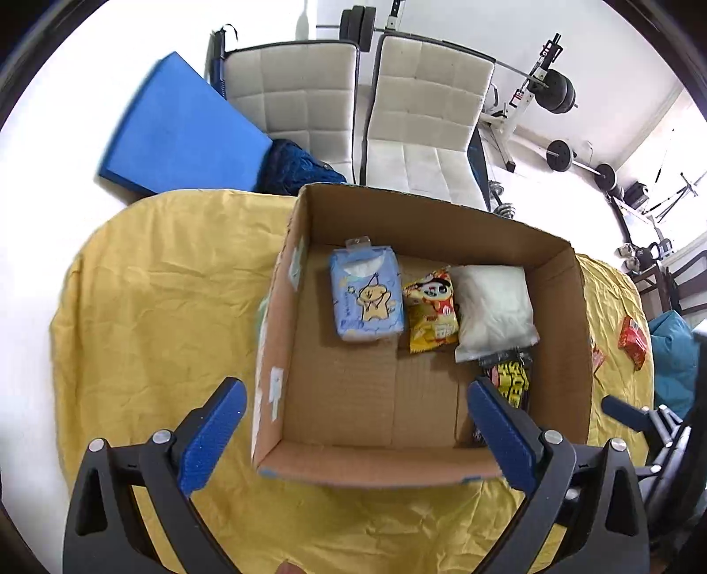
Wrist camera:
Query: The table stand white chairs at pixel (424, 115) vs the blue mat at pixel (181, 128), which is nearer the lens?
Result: The blue mat.
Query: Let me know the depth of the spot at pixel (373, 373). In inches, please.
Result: 11.1 inches.
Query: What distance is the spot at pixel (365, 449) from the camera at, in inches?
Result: 9.9 inches.
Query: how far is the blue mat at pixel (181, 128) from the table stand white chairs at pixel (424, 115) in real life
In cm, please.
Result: 74.7 centimeters.
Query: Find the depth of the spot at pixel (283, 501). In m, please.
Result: 0.222 meters.
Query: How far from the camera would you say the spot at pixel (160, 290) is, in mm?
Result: 281 millimeters.
